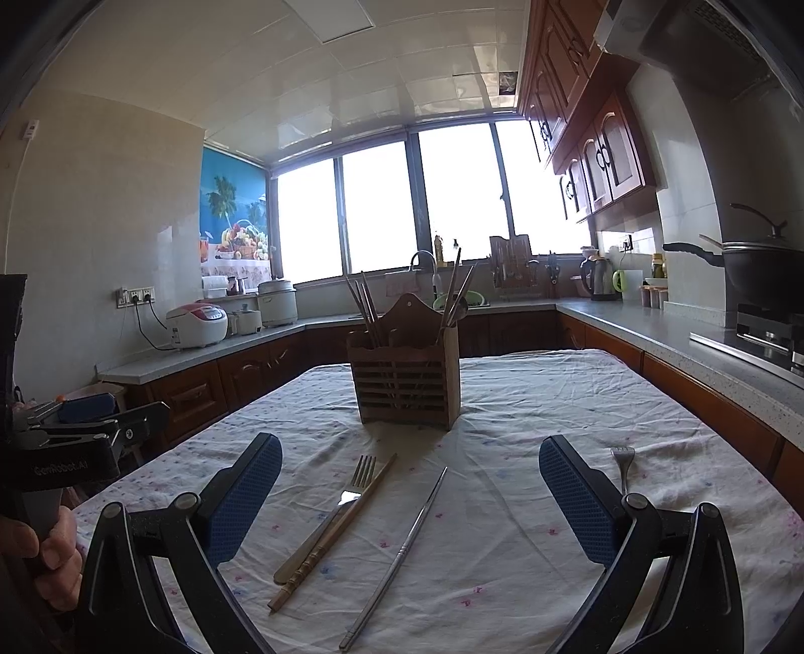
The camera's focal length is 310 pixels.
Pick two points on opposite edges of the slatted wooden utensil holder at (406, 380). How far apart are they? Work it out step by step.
Actual size ≈ 18.9 cm
Opposite edges: (400, 297), (406, 422)
Size in pixels = √((406 − 400)² + (422 − 297)²) = 125 px
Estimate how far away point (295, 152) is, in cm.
228.1
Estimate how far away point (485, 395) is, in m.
0.516
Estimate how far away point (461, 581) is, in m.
0.165
